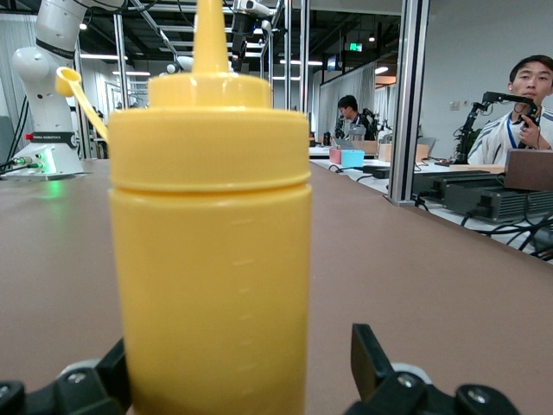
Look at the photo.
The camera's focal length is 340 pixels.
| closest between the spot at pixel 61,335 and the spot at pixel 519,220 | the spot at pixel 61,335 |
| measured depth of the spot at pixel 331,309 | 304mm |
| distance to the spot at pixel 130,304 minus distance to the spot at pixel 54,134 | -988mm |
